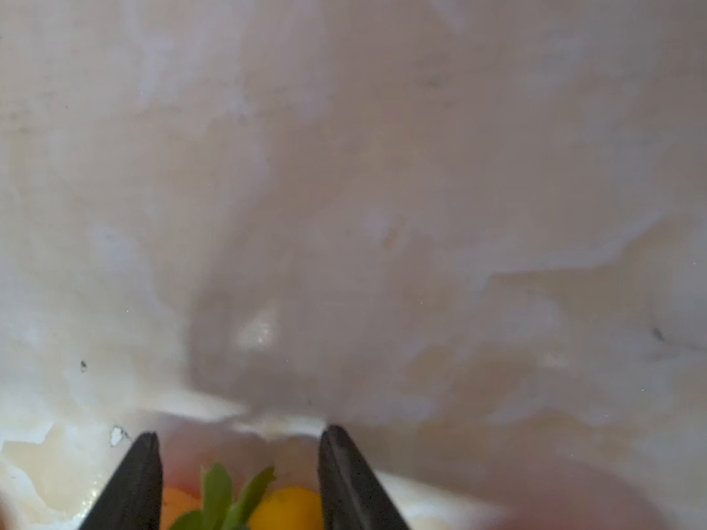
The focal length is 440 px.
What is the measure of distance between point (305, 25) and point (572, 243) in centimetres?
5.7

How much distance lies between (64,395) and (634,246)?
0.134 m

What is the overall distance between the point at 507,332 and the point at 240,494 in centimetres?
7.5

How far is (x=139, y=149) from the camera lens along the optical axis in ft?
0.281

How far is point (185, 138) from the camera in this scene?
8.4 centimetres

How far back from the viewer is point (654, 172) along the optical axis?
8.0 centimetres

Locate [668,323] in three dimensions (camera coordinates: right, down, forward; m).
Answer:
(0.049, 0.008, 0.089)

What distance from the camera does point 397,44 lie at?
0.246 ft

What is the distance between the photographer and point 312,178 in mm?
85

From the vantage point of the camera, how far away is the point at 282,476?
11.2cm

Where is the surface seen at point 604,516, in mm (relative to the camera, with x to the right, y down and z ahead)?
(44, 43, 103)

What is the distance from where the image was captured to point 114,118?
84mm

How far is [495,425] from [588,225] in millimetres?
40

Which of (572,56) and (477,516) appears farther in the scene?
(477,516)

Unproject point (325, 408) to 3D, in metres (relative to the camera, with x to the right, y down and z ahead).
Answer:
(-0.007, 0.029, 0.103)

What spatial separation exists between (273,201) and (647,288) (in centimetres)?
6.4

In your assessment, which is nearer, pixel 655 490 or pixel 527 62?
pixel 527 62

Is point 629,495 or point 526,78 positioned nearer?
point 526,78

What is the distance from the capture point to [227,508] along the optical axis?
0.101m

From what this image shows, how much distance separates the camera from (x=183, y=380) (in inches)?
4.17

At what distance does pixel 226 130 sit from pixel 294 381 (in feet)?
0.178
